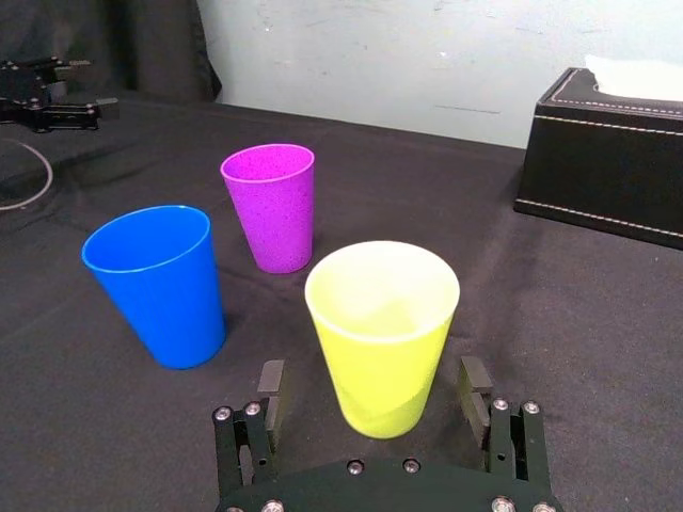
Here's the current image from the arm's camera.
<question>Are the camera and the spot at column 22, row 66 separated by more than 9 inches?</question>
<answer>Yes</answer>
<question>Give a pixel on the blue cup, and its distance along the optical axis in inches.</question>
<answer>column 158, row 283, 7.8 inches</answer>
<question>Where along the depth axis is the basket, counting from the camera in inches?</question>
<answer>Not in this picture</answer>
